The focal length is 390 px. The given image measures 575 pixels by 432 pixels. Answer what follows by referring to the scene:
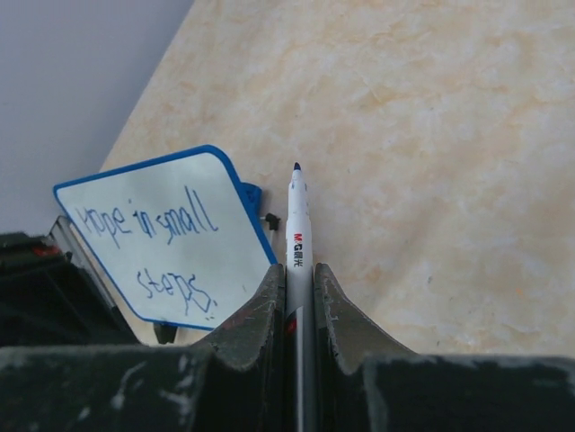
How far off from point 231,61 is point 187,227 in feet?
1.295

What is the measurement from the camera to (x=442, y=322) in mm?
331

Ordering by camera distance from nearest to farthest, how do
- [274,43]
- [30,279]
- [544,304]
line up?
[30,279] < [544,304] < [274,43]

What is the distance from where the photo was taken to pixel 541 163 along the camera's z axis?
0.319 meters

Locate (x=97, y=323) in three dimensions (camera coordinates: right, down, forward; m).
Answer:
(-0.116, 0.066, 0.245)

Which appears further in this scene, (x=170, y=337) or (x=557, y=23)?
(x=170, y=337)

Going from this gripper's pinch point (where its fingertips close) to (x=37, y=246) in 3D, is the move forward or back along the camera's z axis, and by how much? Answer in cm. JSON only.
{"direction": "forward", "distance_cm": 9.5}

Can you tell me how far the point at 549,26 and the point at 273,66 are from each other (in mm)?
363

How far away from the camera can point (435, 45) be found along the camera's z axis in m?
0.423

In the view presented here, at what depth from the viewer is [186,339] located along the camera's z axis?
1.726 ft

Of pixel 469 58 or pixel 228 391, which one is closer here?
pixel 228 391

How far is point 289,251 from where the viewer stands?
0.476 feet

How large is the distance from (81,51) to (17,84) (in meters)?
0.129

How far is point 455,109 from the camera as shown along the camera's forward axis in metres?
0.385

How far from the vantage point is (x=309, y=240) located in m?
0.149

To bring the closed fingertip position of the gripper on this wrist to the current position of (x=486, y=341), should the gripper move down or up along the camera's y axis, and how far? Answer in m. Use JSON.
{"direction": "down", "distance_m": 0.081}

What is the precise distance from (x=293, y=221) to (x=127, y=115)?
2.810 feet

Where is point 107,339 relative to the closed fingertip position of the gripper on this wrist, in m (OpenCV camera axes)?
(-0.115, 0.053, 0.091)

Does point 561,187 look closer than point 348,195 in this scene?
Yes

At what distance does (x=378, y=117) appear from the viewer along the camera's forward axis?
1.448 feet

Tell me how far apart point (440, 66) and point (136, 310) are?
1.613 ft

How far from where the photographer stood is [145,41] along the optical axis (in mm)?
852

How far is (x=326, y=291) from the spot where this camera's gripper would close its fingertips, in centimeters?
3.9

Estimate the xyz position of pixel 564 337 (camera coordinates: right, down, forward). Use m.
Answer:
(0.208, 0.091, 0.274)

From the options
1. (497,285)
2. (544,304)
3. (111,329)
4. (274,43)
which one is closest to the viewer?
(111,329)

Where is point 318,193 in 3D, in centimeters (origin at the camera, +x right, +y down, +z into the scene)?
(3.8, -2.6, 46.2)

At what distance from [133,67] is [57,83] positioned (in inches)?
5.99
